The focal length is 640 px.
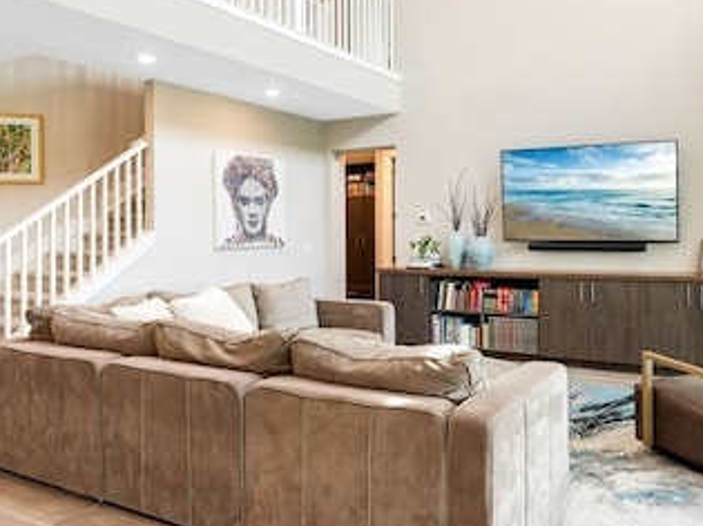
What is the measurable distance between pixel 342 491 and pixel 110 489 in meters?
1.30

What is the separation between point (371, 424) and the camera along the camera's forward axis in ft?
7.11

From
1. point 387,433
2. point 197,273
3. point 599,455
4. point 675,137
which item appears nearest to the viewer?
point 387,433

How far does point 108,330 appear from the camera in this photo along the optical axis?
322cm

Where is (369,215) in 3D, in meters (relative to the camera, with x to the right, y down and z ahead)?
(0.33, -0.75, 9.87)

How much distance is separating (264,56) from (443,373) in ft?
12.4

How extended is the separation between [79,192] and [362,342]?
3.83m

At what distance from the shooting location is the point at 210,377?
2.64 metres

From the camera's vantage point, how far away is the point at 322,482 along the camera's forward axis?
2312 millimetres

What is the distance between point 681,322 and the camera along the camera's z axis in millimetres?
4775

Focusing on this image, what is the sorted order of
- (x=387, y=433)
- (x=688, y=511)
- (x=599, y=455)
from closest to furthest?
1. (x=387, y=433)
2. (x=688, y=511)
3. (x=599, y=455)

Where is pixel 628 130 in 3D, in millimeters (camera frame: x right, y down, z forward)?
(2500, -1194, 5406)

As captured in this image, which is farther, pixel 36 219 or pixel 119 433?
pixel 36 219

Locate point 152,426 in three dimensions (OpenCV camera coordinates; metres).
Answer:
(-0.80, 0.67, 2.84)

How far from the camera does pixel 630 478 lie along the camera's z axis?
3.01 m

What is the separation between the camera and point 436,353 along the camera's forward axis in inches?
88.3

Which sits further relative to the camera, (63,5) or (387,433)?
(63,5)

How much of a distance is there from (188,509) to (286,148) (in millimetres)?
4954

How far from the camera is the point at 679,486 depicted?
2.88 m

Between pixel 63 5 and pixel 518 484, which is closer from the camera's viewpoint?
pixel 518 484

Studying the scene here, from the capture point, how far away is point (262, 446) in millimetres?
2478

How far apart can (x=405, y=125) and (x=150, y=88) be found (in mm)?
2520

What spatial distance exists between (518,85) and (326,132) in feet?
8.13
